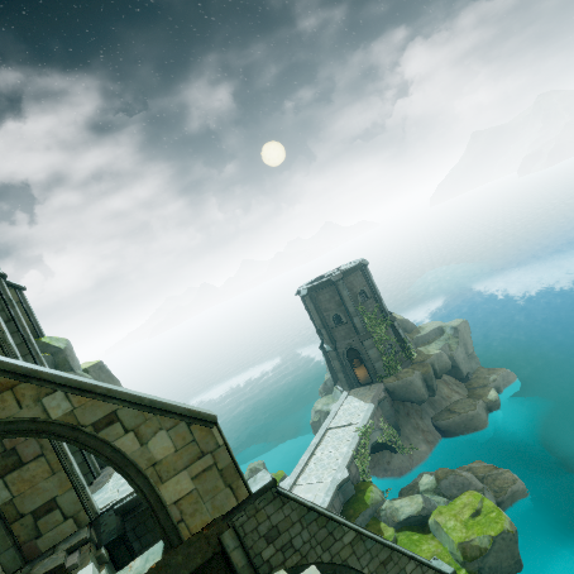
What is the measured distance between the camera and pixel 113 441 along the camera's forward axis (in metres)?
9.65

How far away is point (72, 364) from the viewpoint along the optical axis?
66.0ft

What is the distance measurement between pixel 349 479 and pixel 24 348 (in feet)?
59.5

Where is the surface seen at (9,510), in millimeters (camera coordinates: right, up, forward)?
(-8178, -6589, 12099)

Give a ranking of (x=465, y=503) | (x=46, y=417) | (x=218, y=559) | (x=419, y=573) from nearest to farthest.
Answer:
(x=46, y=417) < (x=218, y=559) < (x=419, y=573) < (x=465, y=503)

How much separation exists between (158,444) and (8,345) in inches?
253

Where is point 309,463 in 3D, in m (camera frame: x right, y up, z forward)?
(1.49, -11.81, 27.28)

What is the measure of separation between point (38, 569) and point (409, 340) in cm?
3375

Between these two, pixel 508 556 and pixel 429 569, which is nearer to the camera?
pixel 429 569

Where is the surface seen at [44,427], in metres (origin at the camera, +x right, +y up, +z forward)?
(-5.44, -3.18, 9.18)

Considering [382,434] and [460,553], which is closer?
[460,553]

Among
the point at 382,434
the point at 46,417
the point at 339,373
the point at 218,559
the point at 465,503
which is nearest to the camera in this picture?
the point at 46,417

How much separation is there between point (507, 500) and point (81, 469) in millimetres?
22099

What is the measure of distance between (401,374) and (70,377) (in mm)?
28085

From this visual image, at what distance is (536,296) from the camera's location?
6790 cm

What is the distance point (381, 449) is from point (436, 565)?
19.1 metres

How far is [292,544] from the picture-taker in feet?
36.3

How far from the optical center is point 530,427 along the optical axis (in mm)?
33871

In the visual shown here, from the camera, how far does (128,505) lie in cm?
1340

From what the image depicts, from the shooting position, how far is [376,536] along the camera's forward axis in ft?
41.1

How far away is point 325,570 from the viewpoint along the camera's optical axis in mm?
11398

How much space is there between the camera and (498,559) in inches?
717

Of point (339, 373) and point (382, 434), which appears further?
point (339, 373)
